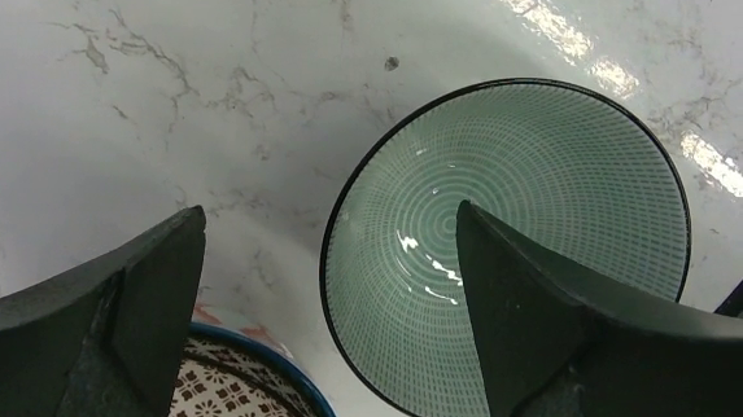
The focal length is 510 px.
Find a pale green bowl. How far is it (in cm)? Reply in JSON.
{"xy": [549, 154], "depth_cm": 17.3}
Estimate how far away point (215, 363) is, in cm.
14.6
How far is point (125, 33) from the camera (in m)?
0.184
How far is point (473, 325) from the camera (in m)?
0.129
